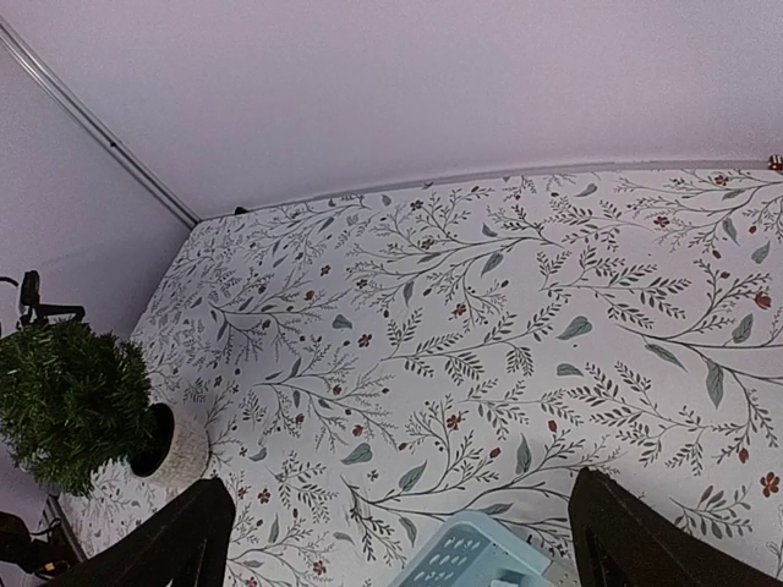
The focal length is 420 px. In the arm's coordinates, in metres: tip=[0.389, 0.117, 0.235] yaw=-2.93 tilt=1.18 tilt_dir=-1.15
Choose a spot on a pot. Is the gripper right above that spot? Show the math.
Pot: at (173, 465)
Going straight down, the gripper lands at: (519, 537)
Error right in the image ≈ -0.376 m
Error up in the image ≈ 0.089 m
Image right, in the arm's axes = (cos(yaw), sin(yaw)) = (cos(-2.93), sin(-2.93)) = (-0.978, -0.210)
Image up, in the arm's axes = (-sin(yaw), cos(yaw)) = (0.210, -0.978)
Move = error right × image right + error up × image up = -0.376 × (-0.978, -0.210) + 0.089 × (0.210, -0.978) = (0.386, -0.008) m
Goal = tip + move = (0.389, 0.117) + (0.386, -0.008) = (0.775, 0.109) m
Distance to move = √(0.386² + (-0.008)²) = 0.386 m
Lined up (within 0.02 m)? 0.386 ≥ 0.02, so no
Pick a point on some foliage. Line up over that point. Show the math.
Foliage: at (75, 385)
Going straight down, the gripper lands at: (519, 537)
Error right in the image ≈ -0.343 m
Error up in the image ≈ 0.111 m
Image right, in the arm's axes = (cos(yaw), sin(yaw)) = (cos(-2.93), sin(-2.93)) = (-0.978, -0.210)
Image up, in the arm's axes = (-sin(yaw), cos(yaw)) = (0.210, -0.978)
Move = error right × image right + error up × image up = -0.343 × (-0.978, -0.210) + 0.111 × (0.210, -0.978) = (0.359, -0.037) m
Goal = tip + move = (0.389, 0.117) + (0.359, -0.037) = (0.748, 0.080) m
Distance to move = √(0.359² + (-0.037)²) = 0.361 m
Already lined up (within 0.02 m)? 0.361 ≥ 0.02, so no
